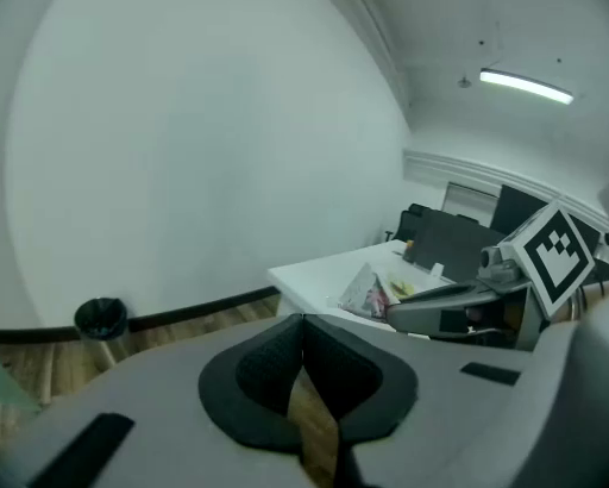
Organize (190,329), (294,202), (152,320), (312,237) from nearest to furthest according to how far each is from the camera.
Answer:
(152,320), (190,329), (294,202), (312,237)

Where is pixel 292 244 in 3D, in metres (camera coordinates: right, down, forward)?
(-0.101, 0.006, 1.455)

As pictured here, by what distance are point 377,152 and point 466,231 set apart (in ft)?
6.011

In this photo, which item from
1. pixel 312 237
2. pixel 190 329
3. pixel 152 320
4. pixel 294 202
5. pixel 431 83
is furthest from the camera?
pixel 431 83

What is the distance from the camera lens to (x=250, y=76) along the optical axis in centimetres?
68.6

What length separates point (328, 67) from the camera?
98.1cm

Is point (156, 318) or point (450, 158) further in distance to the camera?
point (450, 158)

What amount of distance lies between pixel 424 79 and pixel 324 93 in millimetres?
2752

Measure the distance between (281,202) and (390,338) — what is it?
1.187 metres

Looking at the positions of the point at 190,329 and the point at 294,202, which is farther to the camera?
the point at 294,202

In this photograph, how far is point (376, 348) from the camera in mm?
70

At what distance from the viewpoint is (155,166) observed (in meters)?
0.591

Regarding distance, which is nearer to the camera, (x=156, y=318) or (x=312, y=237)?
(x=156, y=318)

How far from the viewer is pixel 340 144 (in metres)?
1.414

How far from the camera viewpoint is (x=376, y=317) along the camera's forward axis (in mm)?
164

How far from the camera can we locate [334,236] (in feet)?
6.286

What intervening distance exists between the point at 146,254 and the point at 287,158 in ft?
3.186

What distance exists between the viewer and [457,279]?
0.578m

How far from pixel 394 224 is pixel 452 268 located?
10.542 feet

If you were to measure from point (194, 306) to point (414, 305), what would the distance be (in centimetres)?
120.6

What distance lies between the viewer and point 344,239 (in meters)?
2.099

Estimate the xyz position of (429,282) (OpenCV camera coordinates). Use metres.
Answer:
(0.441, 0.144, 0.560)

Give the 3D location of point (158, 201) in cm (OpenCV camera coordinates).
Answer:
(-65.9, -17.8, 66.1)
